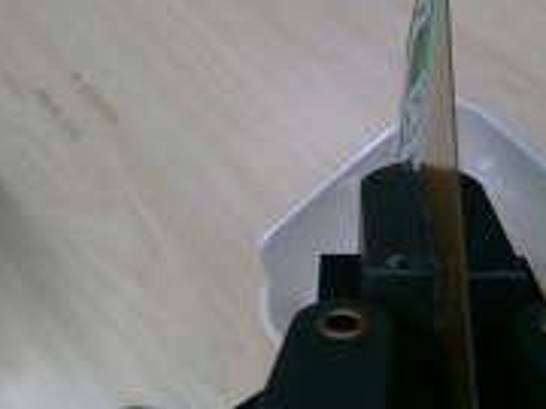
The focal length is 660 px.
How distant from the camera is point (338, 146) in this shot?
41.3cm

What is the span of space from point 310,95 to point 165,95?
97 mm

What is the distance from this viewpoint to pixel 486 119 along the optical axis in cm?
30.7

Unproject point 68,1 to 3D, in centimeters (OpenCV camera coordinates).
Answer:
(-14.6, -14.7, 48.6)

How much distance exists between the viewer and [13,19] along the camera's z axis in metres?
0.49

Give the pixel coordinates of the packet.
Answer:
(432,31)

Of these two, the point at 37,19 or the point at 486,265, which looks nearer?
the point at 486,265

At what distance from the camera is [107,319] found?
394mm

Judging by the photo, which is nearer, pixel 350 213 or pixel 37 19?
pixel 350 213

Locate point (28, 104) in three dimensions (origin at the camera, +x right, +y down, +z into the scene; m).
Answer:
(-0.161, -0.068, 0.457)

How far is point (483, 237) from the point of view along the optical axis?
8.7 cm

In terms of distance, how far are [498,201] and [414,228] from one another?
0.27 meters

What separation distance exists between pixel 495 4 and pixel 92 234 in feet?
1.00

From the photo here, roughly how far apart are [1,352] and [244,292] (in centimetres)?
14.0

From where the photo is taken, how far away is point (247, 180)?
41.3 centimetres

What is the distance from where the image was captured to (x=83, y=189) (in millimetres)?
427

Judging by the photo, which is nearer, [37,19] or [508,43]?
[508,43]

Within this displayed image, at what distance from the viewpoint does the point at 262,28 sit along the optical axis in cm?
45.5
